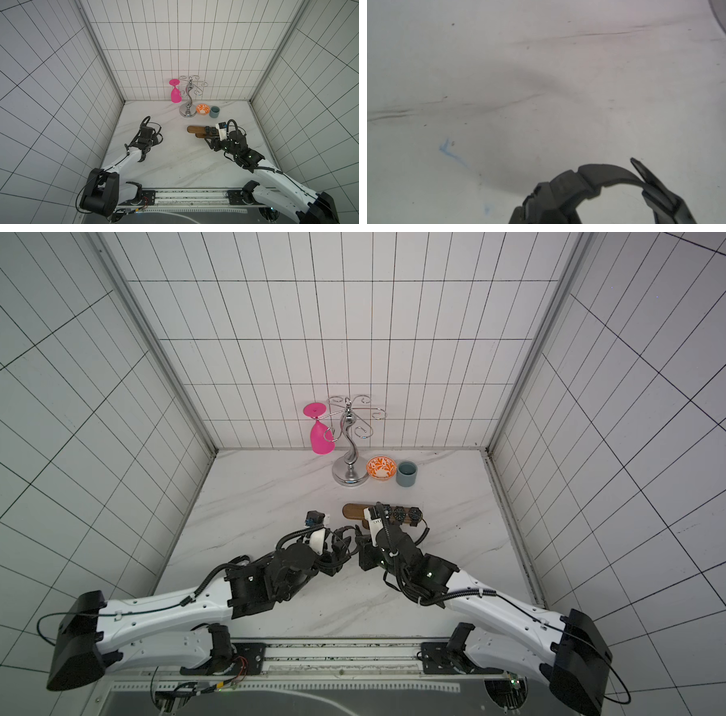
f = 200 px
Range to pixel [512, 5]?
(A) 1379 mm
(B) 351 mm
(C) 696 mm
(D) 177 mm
D
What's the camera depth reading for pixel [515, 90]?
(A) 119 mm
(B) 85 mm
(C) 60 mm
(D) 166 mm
D
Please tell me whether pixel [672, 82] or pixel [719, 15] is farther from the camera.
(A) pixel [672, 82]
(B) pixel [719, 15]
B
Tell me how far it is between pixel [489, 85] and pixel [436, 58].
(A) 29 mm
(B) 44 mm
B
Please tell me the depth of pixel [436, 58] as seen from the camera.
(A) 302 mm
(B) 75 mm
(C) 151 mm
C
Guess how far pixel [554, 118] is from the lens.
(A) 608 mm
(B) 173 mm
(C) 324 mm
B
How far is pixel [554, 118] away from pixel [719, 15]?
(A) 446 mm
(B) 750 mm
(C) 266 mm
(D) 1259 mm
C
